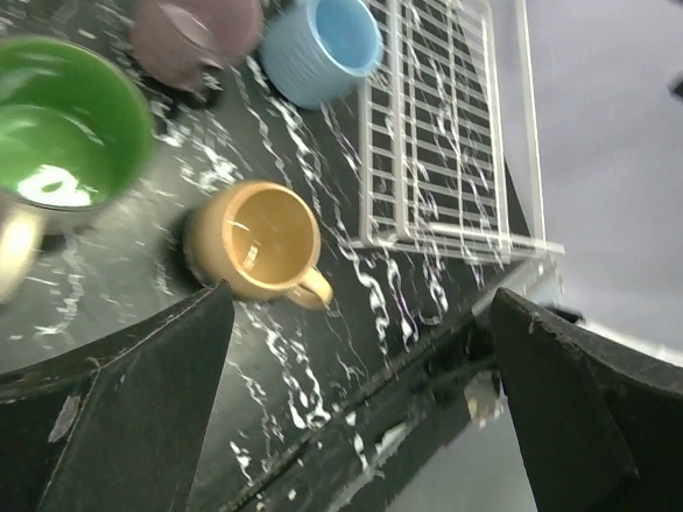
The approach depth from the fingertips to the tan cup at x=254, y=238 is about 18.6 cm.
Distance from the fingertips to the light blue mug at x=319, y=57: 34.1 cm.
To line up with the green-lined mug at x=76, y=121, the gripper must shift left.
